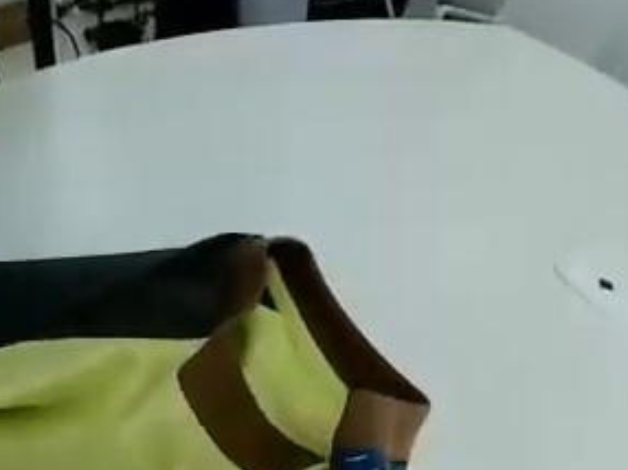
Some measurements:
Which lies at the greater depth: the spot at pixel (121, 185) or the spot at pixel (613, 378)? Tell me briefly. It's the spot at pixel (121, 185).
Does the spot at pixel (604, 407) sit beyond the 7 cm mark from the camera? yes
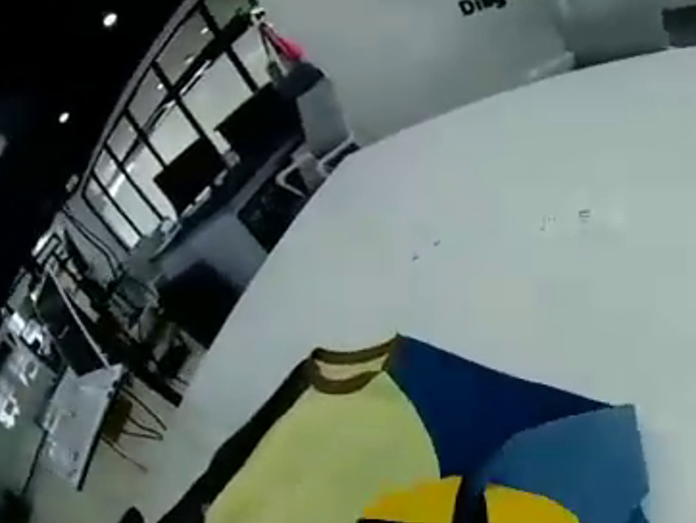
Which lies at the greater depth: the spot at pixel (573, 74) or the spot at pixel (304, 360)? Tell me briefly. It's the spot at pixel (573, 74).
Does the spot at pixel (193, 181) sit beyond the 700 cm mark from the camera? no
